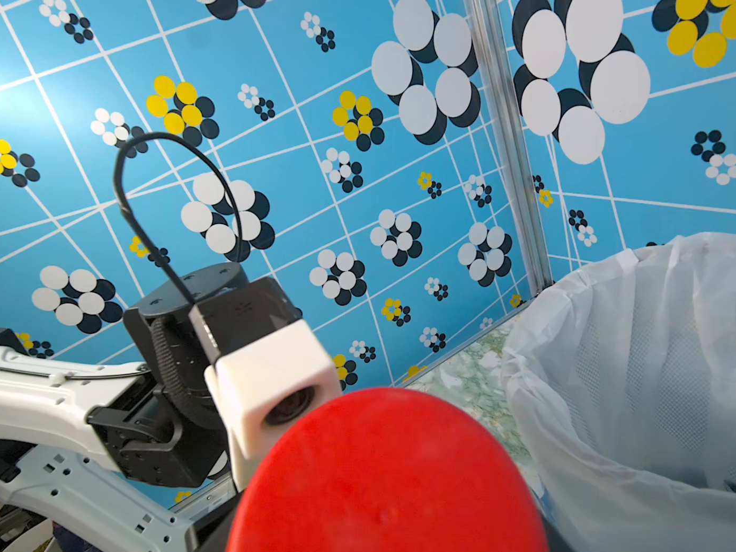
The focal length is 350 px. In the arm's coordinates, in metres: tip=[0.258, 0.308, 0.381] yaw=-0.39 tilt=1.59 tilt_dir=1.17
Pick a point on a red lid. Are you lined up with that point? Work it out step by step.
Red lid: at (387, 535)
Spot straight below the gripper: (375, 513)
Error right in the picture ≈ 0.009 m
Error up in the picture ≈ -0.020 m
Picture right, in the arm's axes = (cos(yaw), sin(yaw)) = (cos(-0.39), sin(-0.39)) = (0.925, -0.380)
Picture up, in the arm's axes = (-sin(yaw), cos(yaw)) = (0.380, 0.925)
Move = error right × picture right + error up × picture up = 0.009 × (0.925, -0.380) + (-0.020) × (0.380, 0.925) = (0.001, -0.022) m
Goal = tip + move = (0.258, 0.308) + (0.001, -0.022) = (0.259, 0.286) m
Length of the move = √(0.001² + (-0.022)²) = 0.022 m
Lined up (within 0.02 m)? 0.022 ≥ 0.02, so no
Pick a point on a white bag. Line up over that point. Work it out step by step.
White bag: at (684, 361)
Spot straight below the gripper: (375, 513)
Error right in the picture ≈ 0.235 m
Error up in the picture ≈ 0.219 m
Picture right, in the arm's axes = (cos(yaw), sin(yaw)) = (cos(-0.39), sin(-0.39)) = (0.925, -0.380)
Picture up, in the arm's axes = (-sin(yaw), cos(yaw)) = (0.380, 0.925)
Move = error right × picture right + error up × picture up = 0.235 × (0.925, -0.380) + 0.219 × (0.380, 0.925) = (0.301, 0.113) m
Goal = tip + move = (0.258, 0.308) + (0.301, 0.113) = (0.559, 0.421) m
Length of the move = √(0.301² + 0.113²) = 0.322 m
Lined up before the move (within 0.02 m)? 0.322 ≥ 0.02, so no
